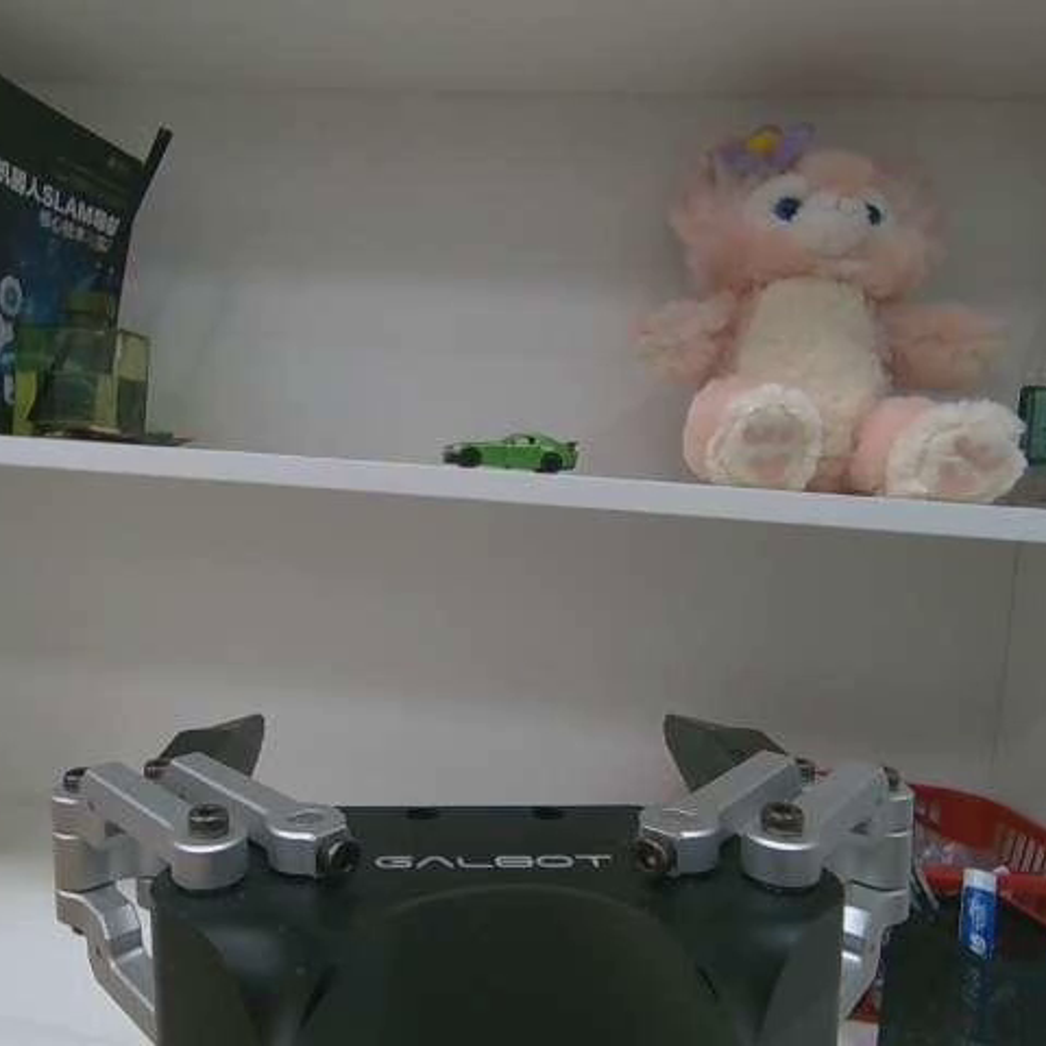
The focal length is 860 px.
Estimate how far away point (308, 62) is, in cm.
68.9
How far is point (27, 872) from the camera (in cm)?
68.5
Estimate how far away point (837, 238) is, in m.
0.573
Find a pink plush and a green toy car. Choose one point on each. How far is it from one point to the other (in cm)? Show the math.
Pink plush: at (822, 327), depth ≈ 57.1 cm
Green toy car: at (511, 452), depth ≈ 51.9 cm
Difference in the image plane ≈ 23.2 cm
Depth difference = 57.1 − 51.9 = 5.2 cm
Distance = √(difference in the image plane² + depth difference²) = √(23.2² + 5.2²) = 23.8 cm
